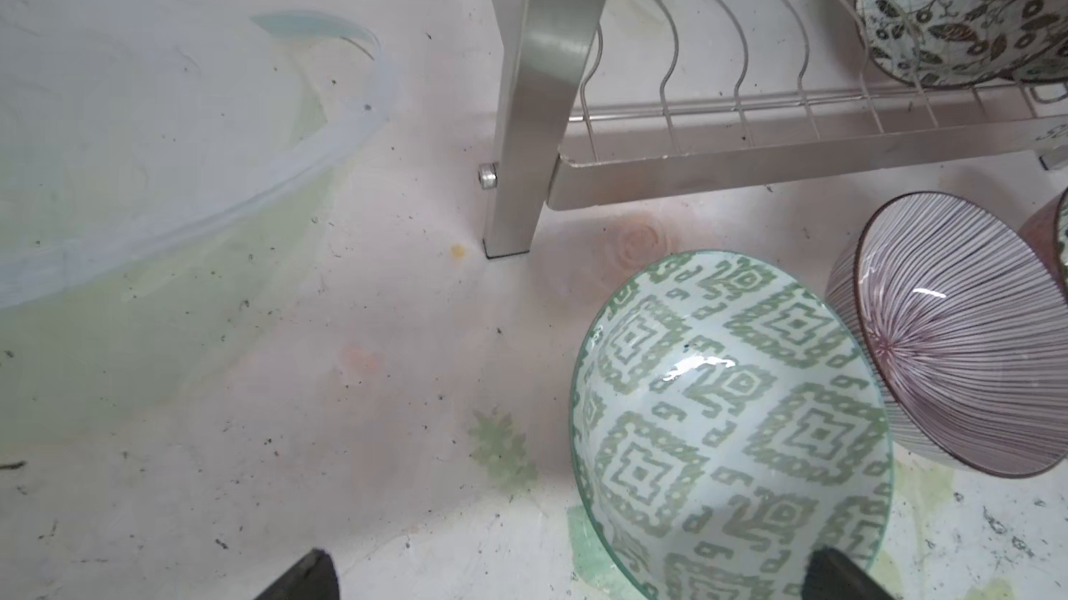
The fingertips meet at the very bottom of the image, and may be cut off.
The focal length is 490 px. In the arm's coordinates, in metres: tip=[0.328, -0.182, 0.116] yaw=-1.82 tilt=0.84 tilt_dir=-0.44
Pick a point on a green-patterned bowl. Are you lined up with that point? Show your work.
Green-patterned bowl: pixel (731, 442)
Spot straight below the gripper: (514, 543)
Error right in the picture ≈ 0.091 m
Error up in the picture ≈ 0.036 m
Picture right, in the arm's axes = (cos(yaw), sin(yaw)) = (cos(-1.82), sin(-1.82)) = (-0.247, -0.969)
Picture up, in the arm's axes = (-sin(yaw), cos(yaw)) = (0.969, -0.247)
Move = error right × picture right + error up × picture up = 0.091 × (-0.247, -0.969) + 0.036 × (0.969, -0.247) = (0.012, -0.097) m
New position = tip + move = (0.328, -0.182) + (0.012, -0.097) = (0.340, -0.279) m
Distance to move = √(0.012² + (-0.097)²) = 0.098 m
Lined up (within 0.02 m)? 0.098 ≥ 0.02, so no
